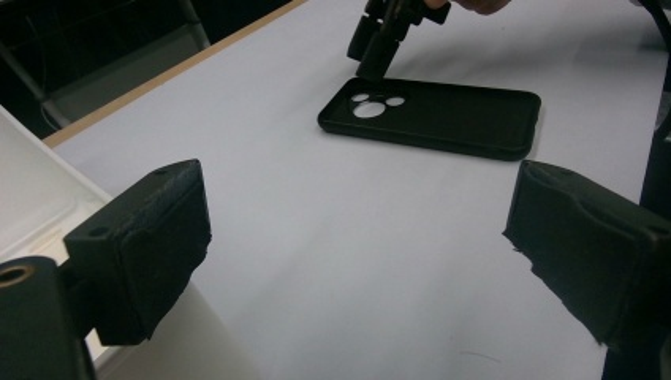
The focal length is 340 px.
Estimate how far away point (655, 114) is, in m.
0.244
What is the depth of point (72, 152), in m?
0.365
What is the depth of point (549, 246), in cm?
7.9
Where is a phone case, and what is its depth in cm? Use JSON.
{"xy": [459, 119], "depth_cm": 27.6}
